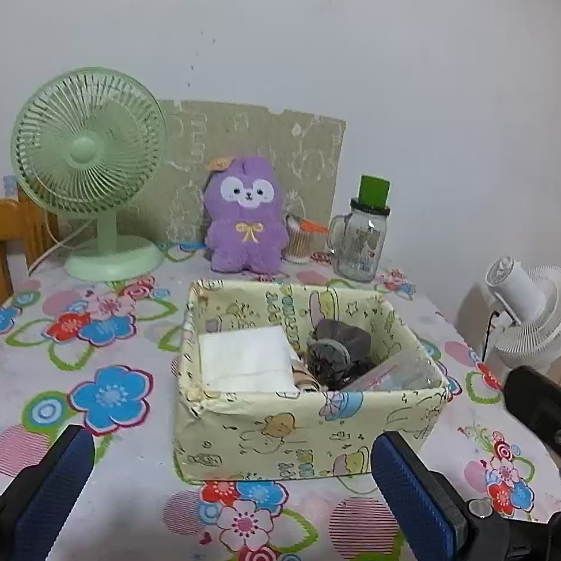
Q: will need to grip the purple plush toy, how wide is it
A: 12.0 centimetres
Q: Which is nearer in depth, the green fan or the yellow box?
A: The yellow box
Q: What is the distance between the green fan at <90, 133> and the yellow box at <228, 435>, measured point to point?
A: 38.6 centimetres
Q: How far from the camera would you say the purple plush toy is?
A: 55.7 centimetres
